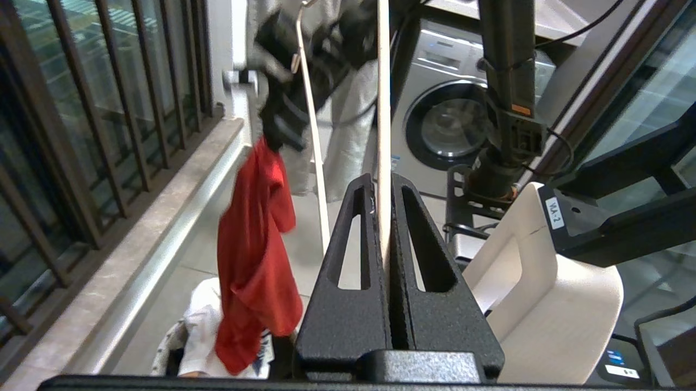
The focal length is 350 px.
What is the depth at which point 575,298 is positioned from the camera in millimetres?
304

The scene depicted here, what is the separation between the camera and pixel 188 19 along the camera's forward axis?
4.366ft

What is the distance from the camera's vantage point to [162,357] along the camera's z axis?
0.883 meters

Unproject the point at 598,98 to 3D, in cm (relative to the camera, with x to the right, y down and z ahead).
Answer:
(102.1, -41.1, 142.0)

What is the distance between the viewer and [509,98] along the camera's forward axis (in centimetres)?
52.2

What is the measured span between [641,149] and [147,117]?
51.88 inches

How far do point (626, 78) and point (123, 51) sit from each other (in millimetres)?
1765

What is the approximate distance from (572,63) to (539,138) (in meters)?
1.217

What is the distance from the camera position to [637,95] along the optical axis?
55.47 inches

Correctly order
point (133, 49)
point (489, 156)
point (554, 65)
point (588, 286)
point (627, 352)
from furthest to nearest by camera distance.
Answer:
1. point (554, 65)
2. point (133, 49)
3. point (489, 156)
4. point (627, 352)
5. point (588, 286)

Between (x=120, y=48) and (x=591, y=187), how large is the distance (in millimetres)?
1197

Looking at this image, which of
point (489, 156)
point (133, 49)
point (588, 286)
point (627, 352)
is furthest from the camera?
point (133, 49)

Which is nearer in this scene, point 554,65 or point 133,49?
point 133,49

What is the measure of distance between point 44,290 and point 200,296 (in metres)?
0.391

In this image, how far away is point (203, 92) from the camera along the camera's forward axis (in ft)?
4.997

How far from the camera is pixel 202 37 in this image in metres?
1.425

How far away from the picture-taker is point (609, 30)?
1.336 metres

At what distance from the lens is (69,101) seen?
87.0 cm

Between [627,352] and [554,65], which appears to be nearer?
[627,352]

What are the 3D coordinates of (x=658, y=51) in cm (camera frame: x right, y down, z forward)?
(117.3, -55.9, 131.9)

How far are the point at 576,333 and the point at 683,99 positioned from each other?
159.4 centimetres

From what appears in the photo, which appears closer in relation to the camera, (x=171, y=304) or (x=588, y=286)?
(x=588, y=286)

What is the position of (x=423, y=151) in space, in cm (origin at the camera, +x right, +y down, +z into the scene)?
(36.9, -23.7, 172.4)
